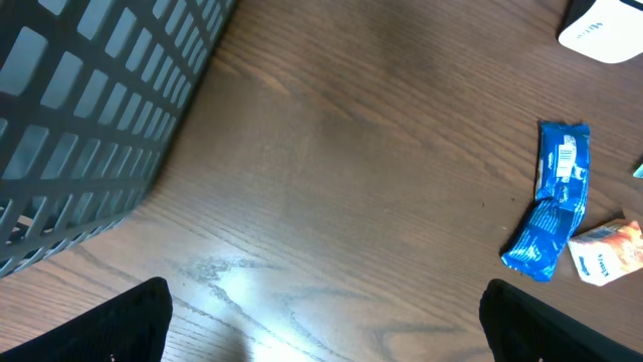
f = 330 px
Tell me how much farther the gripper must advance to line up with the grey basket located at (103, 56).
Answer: 11.6 cm
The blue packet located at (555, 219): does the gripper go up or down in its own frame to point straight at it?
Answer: down
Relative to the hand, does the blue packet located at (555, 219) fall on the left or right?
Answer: right
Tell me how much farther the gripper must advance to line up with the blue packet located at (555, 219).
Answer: 24.3 cm
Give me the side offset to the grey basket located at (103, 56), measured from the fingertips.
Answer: left: 11.9 cm
